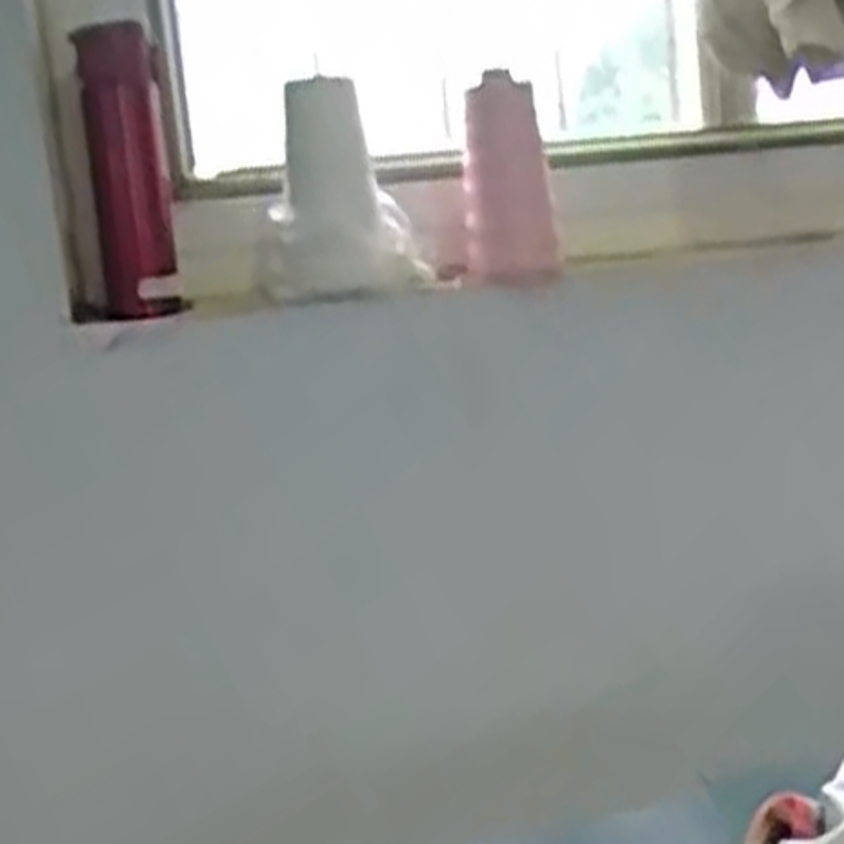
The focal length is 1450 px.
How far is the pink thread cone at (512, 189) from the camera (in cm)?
122.2
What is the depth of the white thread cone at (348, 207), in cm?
122.3
